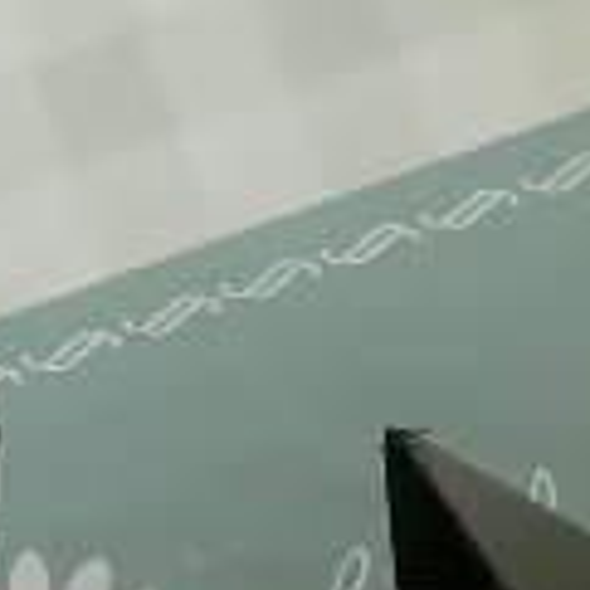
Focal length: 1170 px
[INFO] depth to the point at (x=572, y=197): 39 cm
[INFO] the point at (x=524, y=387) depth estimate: 39 cm
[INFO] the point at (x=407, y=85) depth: 39 cm
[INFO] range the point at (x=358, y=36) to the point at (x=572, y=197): 9 cm
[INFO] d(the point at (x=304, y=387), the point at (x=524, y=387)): 7 cm
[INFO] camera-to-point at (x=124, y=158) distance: 39 cm
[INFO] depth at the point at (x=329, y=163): 39 cm
